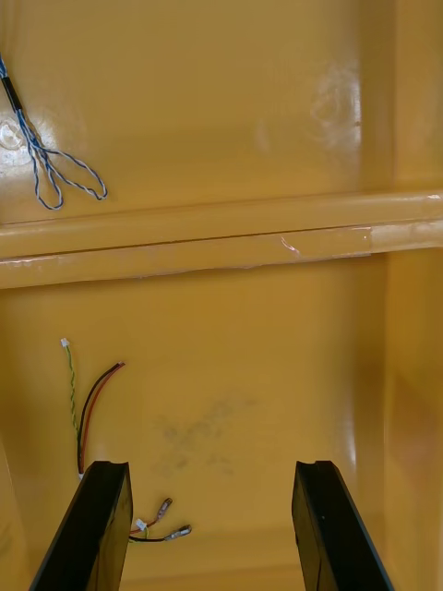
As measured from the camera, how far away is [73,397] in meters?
0.27

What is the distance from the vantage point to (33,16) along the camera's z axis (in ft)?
0.72

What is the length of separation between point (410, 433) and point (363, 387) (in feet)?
0.14

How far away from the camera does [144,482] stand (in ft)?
0.95

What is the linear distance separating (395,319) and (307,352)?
66mm

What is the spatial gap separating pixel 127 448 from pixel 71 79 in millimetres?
263

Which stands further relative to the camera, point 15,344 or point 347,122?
point 15,344

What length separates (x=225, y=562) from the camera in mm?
307

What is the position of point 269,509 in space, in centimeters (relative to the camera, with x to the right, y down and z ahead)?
(4.6, 17.7, 29.9)

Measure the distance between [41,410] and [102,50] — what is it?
25.4cm

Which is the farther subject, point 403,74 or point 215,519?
point 215,519

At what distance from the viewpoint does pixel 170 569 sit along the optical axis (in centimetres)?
30.7

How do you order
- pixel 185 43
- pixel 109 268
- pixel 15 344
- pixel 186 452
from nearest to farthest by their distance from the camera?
pixel 109 268 < pixel 185 43 < pixel 15 344 < pixel 186 452

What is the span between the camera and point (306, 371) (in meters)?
0.28

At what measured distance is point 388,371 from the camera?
10.83 inches

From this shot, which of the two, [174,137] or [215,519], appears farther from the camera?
[215,519]

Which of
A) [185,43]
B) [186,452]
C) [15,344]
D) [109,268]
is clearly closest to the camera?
[109,268]

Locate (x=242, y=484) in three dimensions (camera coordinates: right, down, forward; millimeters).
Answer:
(23, 153, 293)

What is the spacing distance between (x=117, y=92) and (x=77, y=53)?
3.3cm

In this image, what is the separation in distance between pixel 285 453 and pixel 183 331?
0.13m

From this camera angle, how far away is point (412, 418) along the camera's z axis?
251 mm

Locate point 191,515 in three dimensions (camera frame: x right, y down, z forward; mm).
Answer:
(-18, 181, 297)

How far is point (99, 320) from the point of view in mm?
263
